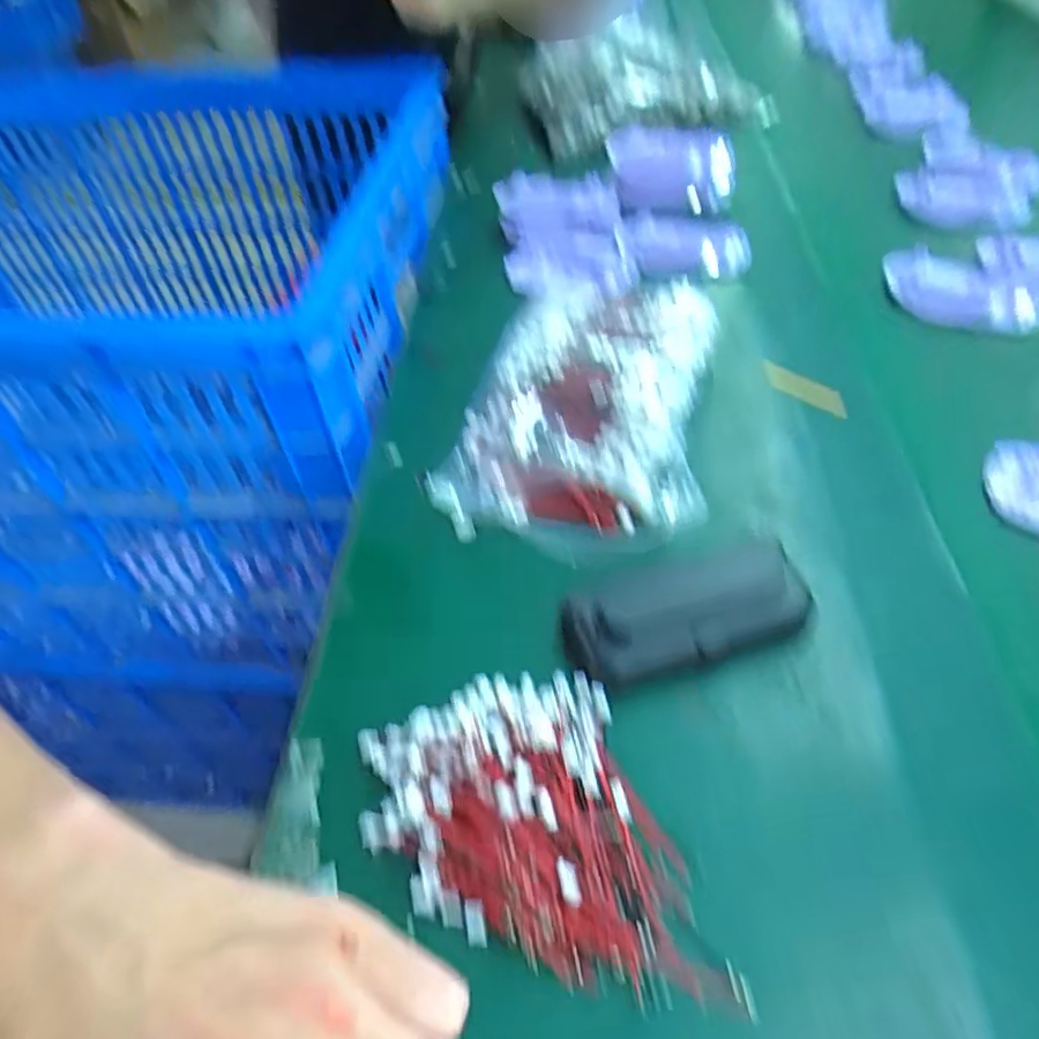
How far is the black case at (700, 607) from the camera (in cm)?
31.2
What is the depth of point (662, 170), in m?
0.559
